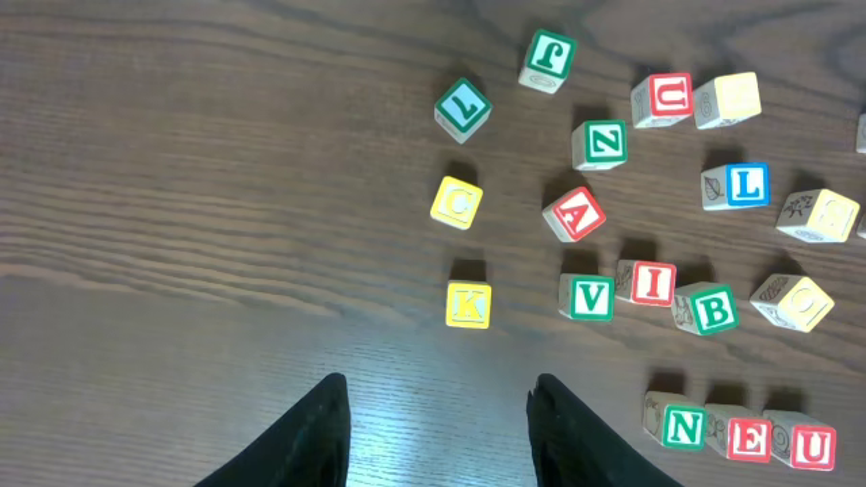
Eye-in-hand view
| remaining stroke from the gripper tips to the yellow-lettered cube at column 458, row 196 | 22.0 cm. |
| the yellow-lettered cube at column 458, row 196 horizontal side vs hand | Right. |
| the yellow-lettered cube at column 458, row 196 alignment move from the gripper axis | Right 1.6 cm, then down 3.3 cm. |
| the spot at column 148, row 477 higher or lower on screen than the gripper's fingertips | Lower. |
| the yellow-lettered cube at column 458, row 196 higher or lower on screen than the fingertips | Higher. |
